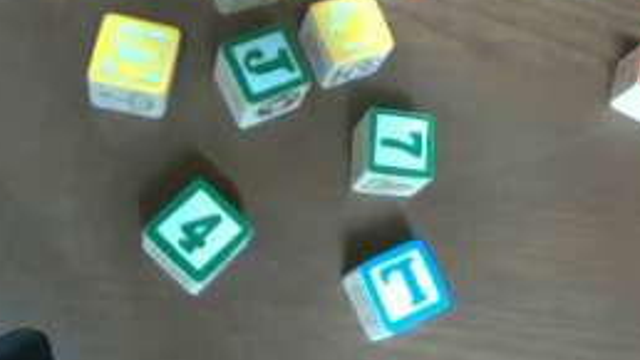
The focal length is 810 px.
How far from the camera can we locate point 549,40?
1.339 ft

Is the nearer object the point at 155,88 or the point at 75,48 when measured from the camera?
the point at 155,88

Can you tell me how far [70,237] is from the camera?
1.111 ft

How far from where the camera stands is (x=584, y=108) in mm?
401

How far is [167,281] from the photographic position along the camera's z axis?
0.341m

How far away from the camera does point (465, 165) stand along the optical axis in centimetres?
38.0

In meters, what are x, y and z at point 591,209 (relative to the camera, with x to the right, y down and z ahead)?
(0.134, 0.015, 0.387)

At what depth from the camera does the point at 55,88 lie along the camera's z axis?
35.3 centimetres

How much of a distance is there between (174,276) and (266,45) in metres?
0.100

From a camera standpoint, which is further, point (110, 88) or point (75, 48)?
point (75, 48)

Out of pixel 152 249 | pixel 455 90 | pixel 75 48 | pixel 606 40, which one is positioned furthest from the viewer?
pixel 606 40

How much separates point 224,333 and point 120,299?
43 millimetres

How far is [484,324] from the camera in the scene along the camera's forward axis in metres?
0.362

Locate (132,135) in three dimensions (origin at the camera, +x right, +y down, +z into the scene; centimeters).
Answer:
(-7.7, -2.0, 35.4)

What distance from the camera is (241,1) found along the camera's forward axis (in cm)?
36.6

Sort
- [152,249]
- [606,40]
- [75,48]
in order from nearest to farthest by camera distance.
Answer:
[152,249] < [75,48] < [606,40]

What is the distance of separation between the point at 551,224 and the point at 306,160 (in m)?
0.122

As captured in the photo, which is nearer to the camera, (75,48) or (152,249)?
(152,249)

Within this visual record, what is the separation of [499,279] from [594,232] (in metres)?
0.057

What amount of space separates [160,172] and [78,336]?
70 millimetres

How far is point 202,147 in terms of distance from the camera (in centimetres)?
35.9

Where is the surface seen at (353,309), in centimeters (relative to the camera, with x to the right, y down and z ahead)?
(1.6, 5.4, 35.3)

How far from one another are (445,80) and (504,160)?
0.049 metres
